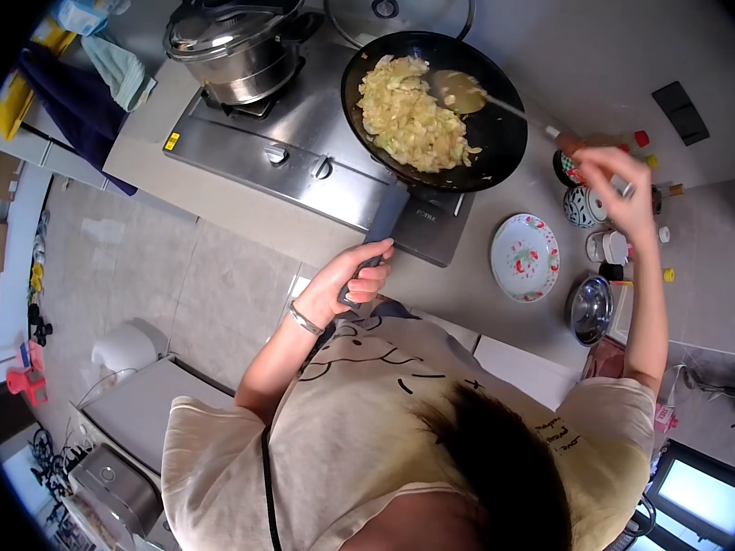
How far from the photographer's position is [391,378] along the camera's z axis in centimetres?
25.6

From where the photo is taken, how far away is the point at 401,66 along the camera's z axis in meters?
0.42

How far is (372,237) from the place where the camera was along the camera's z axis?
0.36 m

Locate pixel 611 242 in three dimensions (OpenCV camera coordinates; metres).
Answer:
(0.606, -0.085, 0.502)

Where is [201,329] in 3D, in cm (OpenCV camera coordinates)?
(-92.2, 29.2, 134.3)

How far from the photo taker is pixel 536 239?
56.8 cm

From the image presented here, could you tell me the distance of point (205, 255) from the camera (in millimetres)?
1334

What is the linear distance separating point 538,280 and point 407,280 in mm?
319

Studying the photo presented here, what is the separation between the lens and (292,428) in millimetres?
209

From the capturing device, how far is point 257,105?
502mm

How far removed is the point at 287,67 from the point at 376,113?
0.742 ft

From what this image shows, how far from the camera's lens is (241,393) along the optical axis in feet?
1.12

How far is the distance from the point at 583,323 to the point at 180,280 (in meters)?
1.80

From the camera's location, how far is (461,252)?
557 millimetres

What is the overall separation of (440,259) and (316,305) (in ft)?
0.98

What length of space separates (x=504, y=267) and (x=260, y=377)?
1.674 feet

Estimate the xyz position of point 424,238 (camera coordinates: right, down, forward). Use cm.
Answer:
(11.0, -7.2, 53.6)
